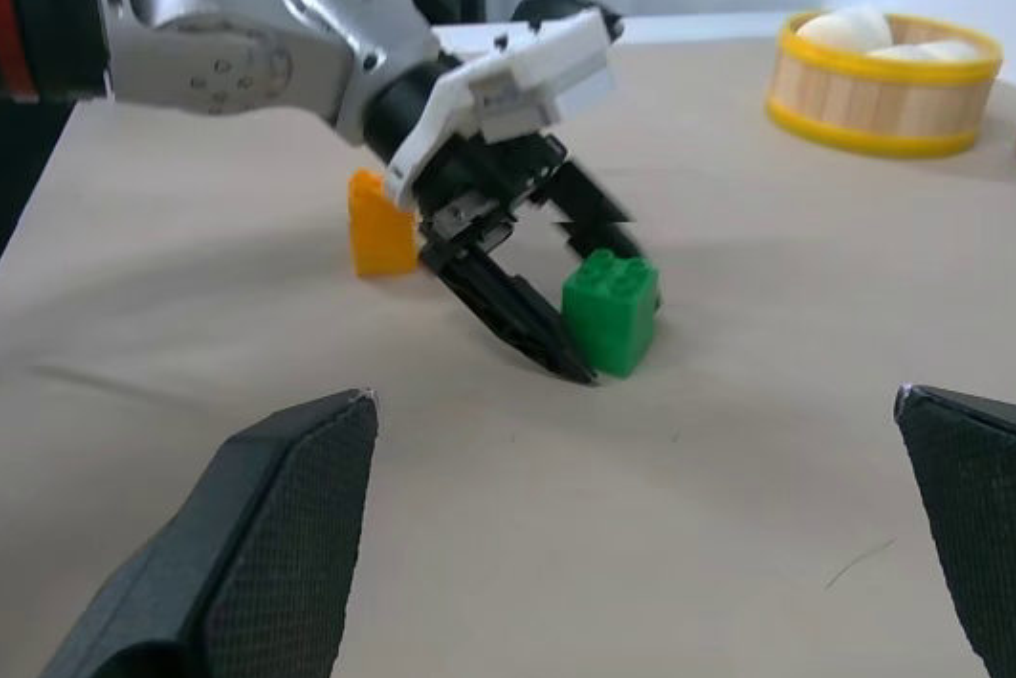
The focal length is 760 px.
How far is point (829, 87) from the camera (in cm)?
51.9
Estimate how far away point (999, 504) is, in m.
0.080
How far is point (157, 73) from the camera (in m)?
0.265
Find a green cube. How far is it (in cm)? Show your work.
Position in the image: (607, 292)
Edge pixels: (601, 370), (614, 258)
Apparent size = sqrt((614 - 601)**2 + (370 - 258)**2) = 113 px
Real size ~ 4.5 cm
Depth = focal length * real size / apparent size = 760 * 4.5 / 113 = 30.3 cm
